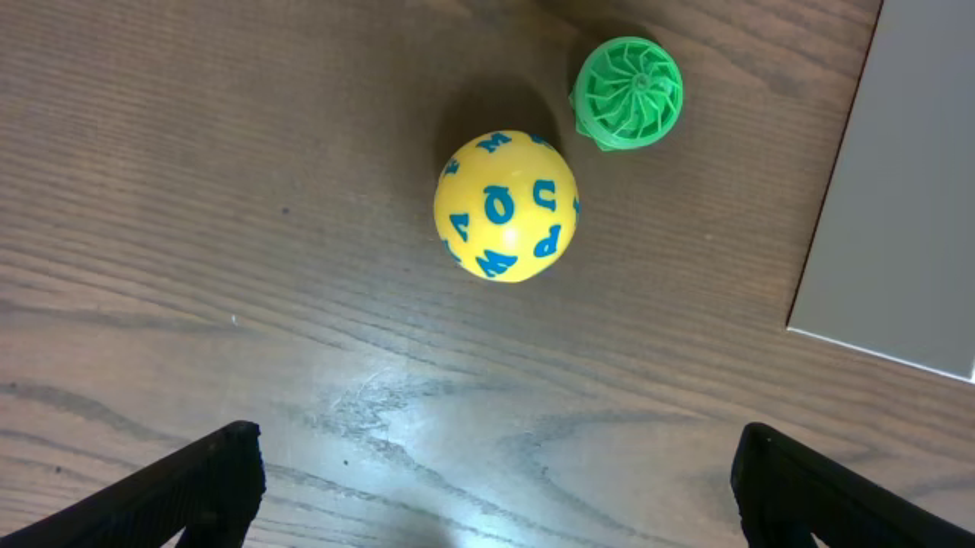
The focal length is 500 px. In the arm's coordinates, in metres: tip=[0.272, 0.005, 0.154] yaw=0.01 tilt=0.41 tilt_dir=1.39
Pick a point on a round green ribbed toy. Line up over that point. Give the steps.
Round green ribbed toy: at (628, 92)
Where the gripper would land: (464, 321)
Offset right in the picture ≈ 0.073 m
Offset up in the picture ≈ 0.111 m
Picture right, in the arm's axes = (cos(yaw), sin(yaw)) = (cos(0.01), sin(0.01)) = (1.000, 0.010)
Picture up, in the arm's axes = (-sin(yaw), cos(yaw)) = (-0.010, 1.000)
Move = offset right × picture right + offset up × picture up = 0.073 × (1.000, 0.010) + 0.111 × (-0.010, 1.000) = (0.072, 0.112) m
New position = tip + move = (0.272, 0.005) + (0.072, 0.112) = (0.344, 0.117) m
Distance to move = √(0.072² + 0.112²) = 0.133 m
Lined up before moving (within 0.02 m)? 0.133 ≥ 0.02, so no
